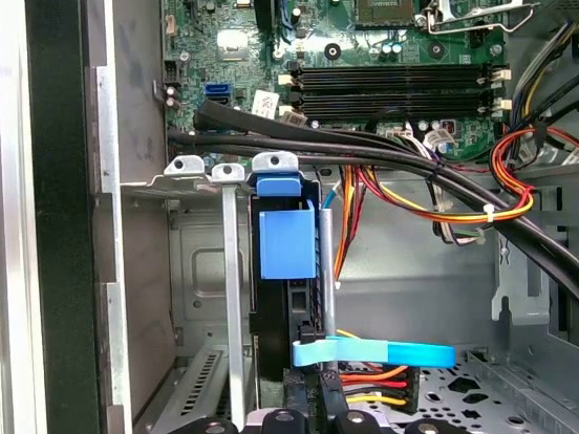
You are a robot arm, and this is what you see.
Weighing the point at 355,148 against the point at 363,233 for camera distance, the nearer is the point at 355,148.
Measured from the camera, the point at 405,17 is 0.30 m away.
Out of the point at 239,18 and the point at 312,262, the one further from the camera is the point at 239,18.
